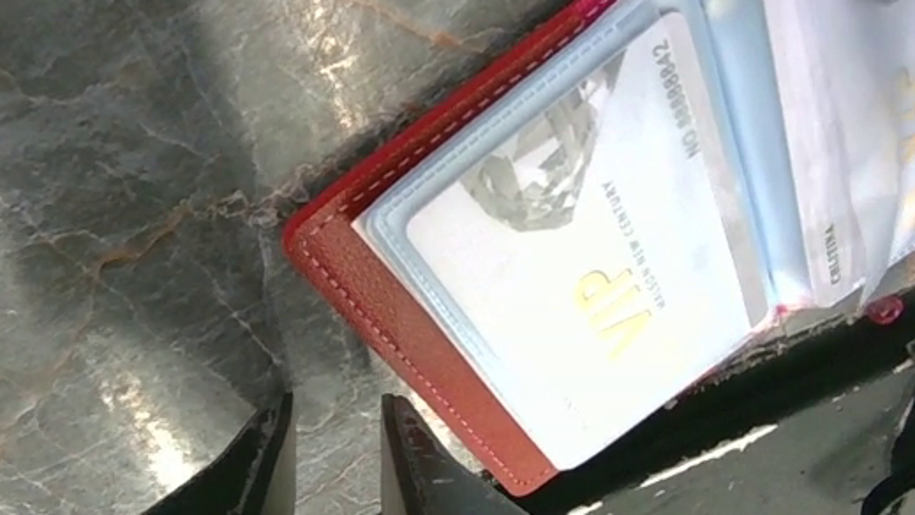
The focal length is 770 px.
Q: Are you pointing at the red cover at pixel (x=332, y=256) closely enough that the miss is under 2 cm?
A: No.
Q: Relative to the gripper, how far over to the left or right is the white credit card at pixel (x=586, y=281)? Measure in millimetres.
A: 47 mm right.
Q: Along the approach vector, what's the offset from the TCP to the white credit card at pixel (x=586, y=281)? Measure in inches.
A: 0.6 in.
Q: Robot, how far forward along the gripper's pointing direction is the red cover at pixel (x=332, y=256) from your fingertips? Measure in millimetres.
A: 8 mm.
